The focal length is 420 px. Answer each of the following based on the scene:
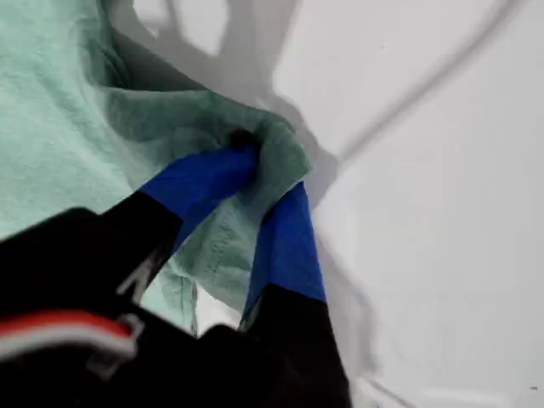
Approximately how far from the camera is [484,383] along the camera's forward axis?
0.24 metres

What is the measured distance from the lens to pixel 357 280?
0.23 m

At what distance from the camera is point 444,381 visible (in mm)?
250

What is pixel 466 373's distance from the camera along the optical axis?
24.3 cm
